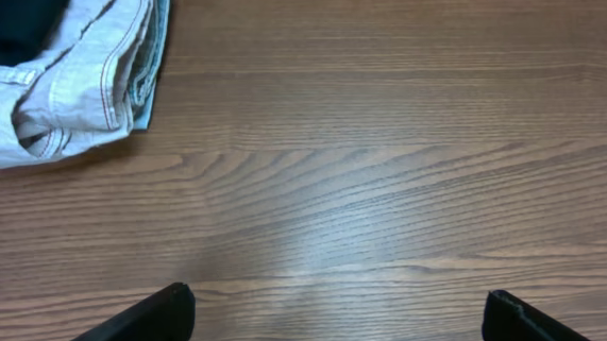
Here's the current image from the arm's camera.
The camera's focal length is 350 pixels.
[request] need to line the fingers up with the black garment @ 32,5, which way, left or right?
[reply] left
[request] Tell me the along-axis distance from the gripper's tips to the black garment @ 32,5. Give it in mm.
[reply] 203
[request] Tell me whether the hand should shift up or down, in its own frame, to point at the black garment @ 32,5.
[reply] up
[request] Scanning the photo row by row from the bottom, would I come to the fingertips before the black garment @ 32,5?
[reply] yes
